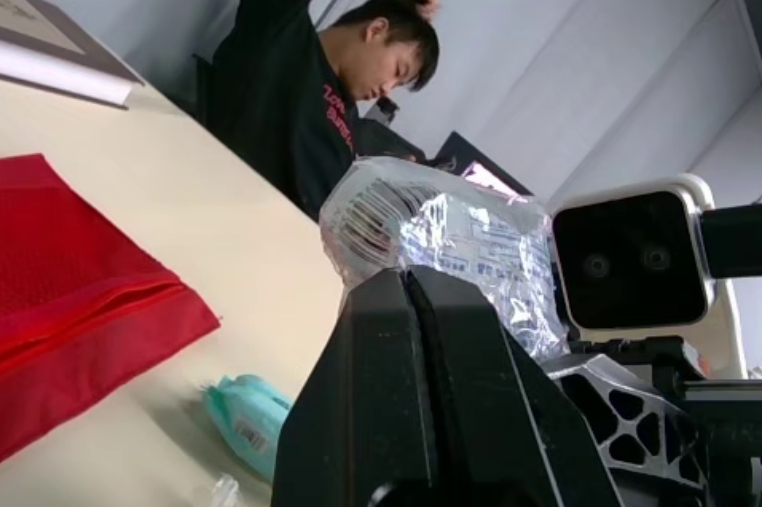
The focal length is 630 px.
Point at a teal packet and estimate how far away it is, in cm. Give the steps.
Pixel: (247, 410)
Edge pixels: (229, 445), (274, 389)
Apparent size = √((274 − 229)² + (445 − 389)²) = 72 px
Physical size ≈ 3.4 cm
Depth = focal length × physical size / apparent size = 630 × 3.4 / 72 = 29.8 cm
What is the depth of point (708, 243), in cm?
16.5
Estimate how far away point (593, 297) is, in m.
0.18
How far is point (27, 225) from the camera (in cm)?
34.7
